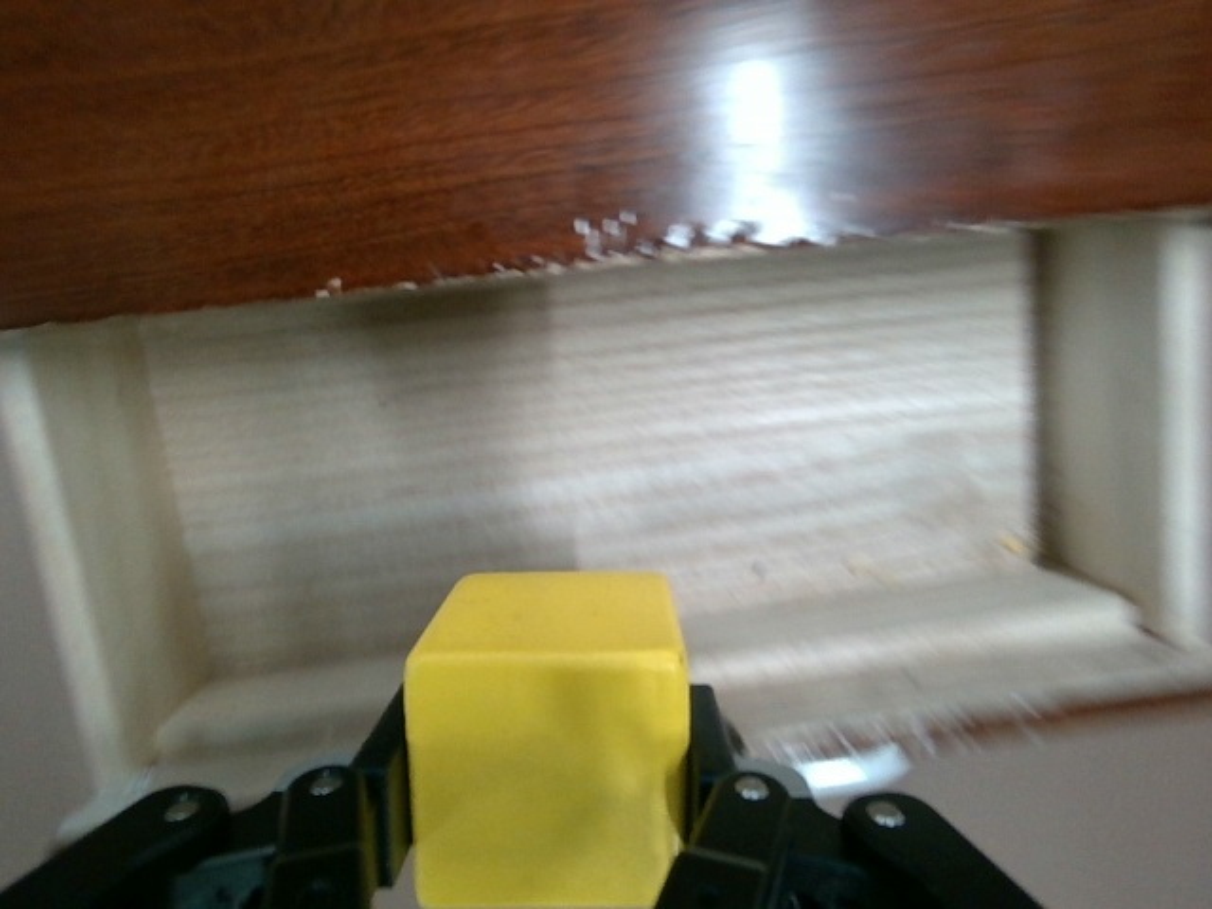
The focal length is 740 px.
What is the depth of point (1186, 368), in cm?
20.4
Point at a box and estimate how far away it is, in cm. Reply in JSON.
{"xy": [476, 133], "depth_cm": 15.1}
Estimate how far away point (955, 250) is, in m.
0.242
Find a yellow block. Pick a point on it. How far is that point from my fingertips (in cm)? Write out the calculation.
Where the fingertips would meet: at (562, 724), depth ≈ 16.4 cm
Yellow block: at (552, 728), depth ≈ 13.2 cm
Forward = object depth - fingertip depth = 13.2 - 16.4 = -3.2 cm
Right of the fingertips ≈ 0.0 cm
Down from the fingertips ≈ -1.1 cm
Straight-line distance = sqrt(forward^2 + right^2 + down^2) = sqrt((-3.2)^2 + 0.0^2 + (-1.1)^2) = 3.4 cm
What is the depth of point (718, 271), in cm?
24.0
